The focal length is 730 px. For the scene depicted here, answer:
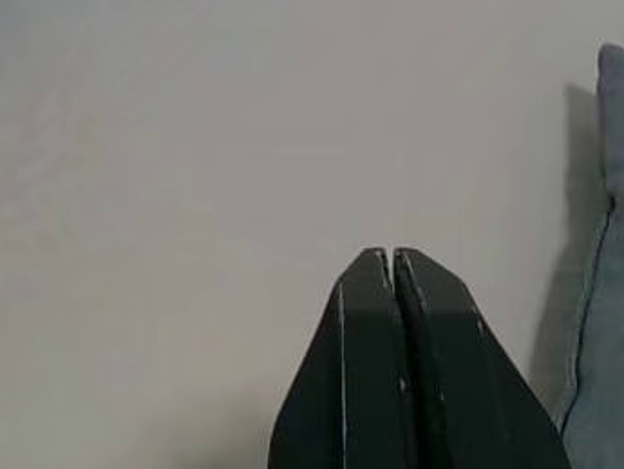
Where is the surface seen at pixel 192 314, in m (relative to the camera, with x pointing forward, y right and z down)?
(0.383, -0.061, 0.040)

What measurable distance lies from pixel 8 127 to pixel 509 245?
12.79 inches

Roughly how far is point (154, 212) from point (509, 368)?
363mm

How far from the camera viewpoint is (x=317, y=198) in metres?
0.424

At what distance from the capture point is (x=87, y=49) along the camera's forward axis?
0.522 meters

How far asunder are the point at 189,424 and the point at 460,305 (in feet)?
0.923

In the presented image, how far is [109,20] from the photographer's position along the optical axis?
0.542 meters

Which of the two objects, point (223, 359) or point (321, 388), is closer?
point (321, 388)

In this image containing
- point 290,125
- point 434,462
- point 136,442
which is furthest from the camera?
point 290,125

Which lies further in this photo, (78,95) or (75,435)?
(78,95)

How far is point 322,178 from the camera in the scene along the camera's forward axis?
1.421 feet

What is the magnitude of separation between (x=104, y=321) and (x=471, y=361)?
0.330 metres

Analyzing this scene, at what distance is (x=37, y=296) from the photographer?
39.8cm

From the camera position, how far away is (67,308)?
39.1 cm

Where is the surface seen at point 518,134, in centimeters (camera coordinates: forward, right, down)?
(44.5, 12.7, -6.2)

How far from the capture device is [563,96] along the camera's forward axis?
46.3cm

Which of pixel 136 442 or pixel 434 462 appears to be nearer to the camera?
pixel 434 462

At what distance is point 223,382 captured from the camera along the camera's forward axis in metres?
0.359

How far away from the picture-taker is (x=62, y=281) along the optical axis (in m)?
0.402

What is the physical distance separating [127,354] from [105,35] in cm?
26.5

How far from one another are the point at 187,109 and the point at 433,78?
0.534 feet

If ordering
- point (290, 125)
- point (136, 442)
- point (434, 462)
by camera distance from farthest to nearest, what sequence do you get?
point (290, 125), point (136, 442), point (434, 462)

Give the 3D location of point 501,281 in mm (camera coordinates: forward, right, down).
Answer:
(385, 99, 24)
